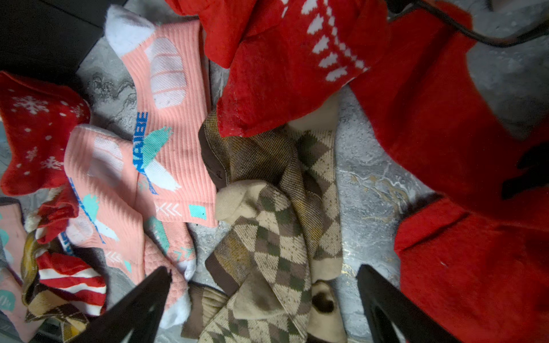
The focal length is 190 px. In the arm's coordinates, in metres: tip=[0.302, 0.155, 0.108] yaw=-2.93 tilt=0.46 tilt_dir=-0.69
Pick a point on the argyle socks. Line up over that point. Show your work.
Argyle socks: at (267, 237)
Spot straight below the gripper: (289, 230)
Error right in the image ≈ -0.022 m
Error up in the image ≈ -0.016 m
Image right, in the arm's axes = (cos(yaw), sin(yaw)) = (cos(-2.93), sin(-2.93)) = (-0.978, -0.210)
Image up, in the arm's axes = (-sin(yaw), cos(yaw)) = (0.210, -0.978)
Move = error right × image right + error up × image up = -0.022 × (-0.978, -0.210) + (-0.016) × (0.210, -0.978) = (0.018, 0.020) m
New position = tip + move = (0.302, 0.155) + (0.018, 0.020) = (0.320, 0.175) m
Distance to move = √(0.018² + 0.020²) = 0.027 m
Lined up to begin with (within 0.02 m)? 0.027 ≥ 0.02, so no
